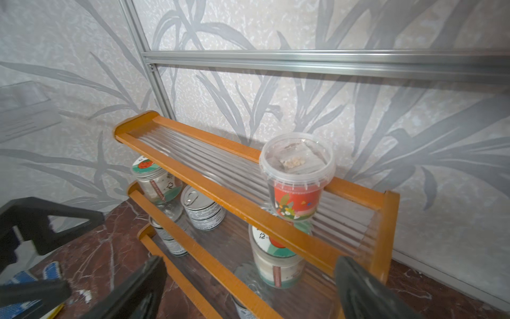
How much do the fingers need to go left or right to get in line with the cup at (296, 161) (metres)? 0.042 metres to the right
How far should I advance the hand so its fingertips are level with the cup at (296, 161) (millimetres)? ~85 millimetres
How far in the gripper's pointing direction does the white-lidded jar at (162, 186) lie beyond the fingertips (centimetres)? ~26.2 centimetres
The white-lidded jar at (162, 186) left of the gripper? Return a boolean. True
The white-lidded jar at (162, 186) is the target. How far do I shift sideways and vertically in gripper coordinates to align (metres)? 0.192 metres to the left / 0.134 metres down
